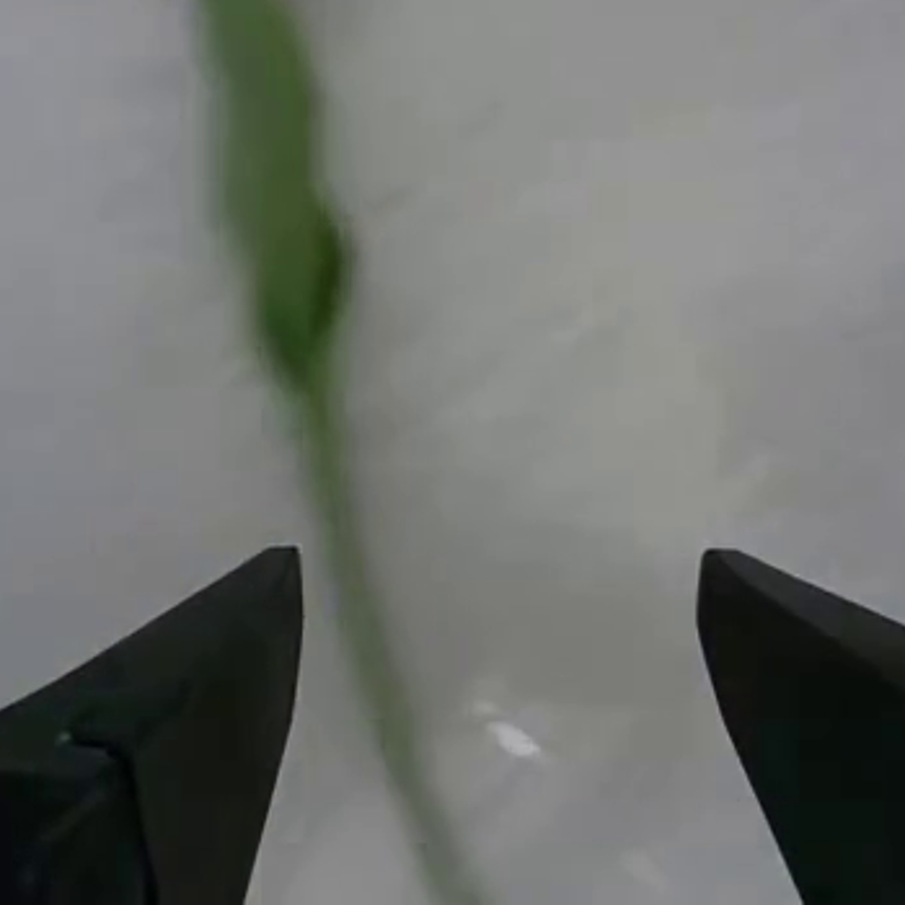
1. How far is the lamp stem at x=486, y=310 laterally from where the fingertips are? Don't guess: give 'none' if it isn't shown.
none
